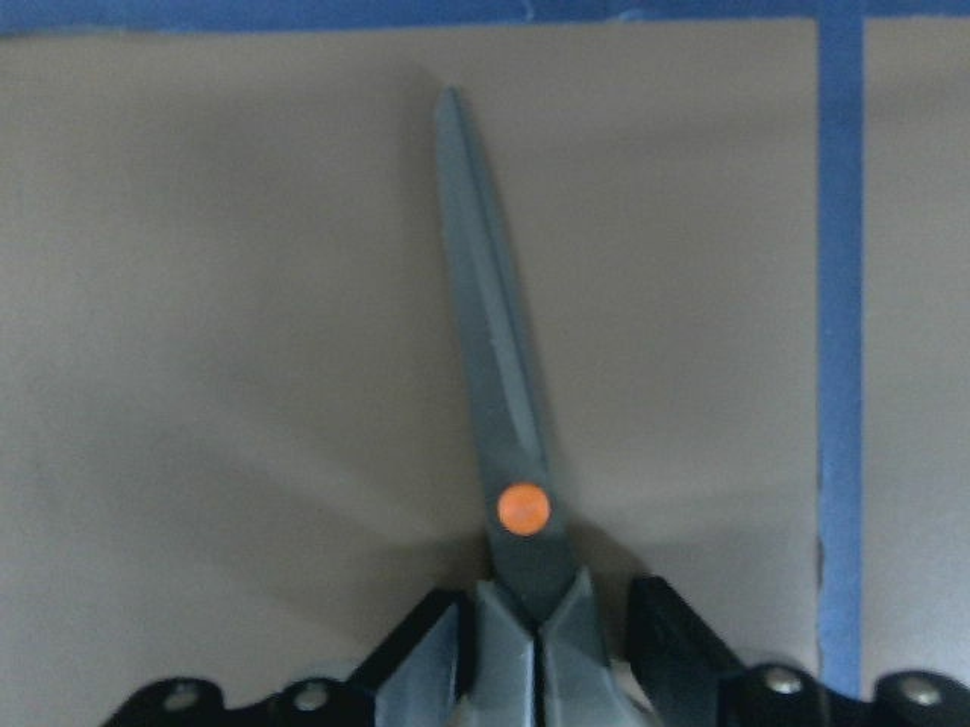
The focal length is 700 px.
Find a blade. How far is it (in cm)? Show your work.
Location: (534, 564)
Edge pixels: (438, 105), (545, 617)
Span in pixels = sqrt((545 - 438)^2 + (617 - 105)^2) = 523 px
Physical span ≈ 10.2 cm
Distance = focal length * physical span / span in pixels = 700 * 10.2 / 523 = 13.7 cm
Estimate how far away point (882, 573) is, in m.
0.155
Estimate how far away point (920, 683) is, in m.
0.105
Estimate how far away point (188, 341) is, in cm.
13.6
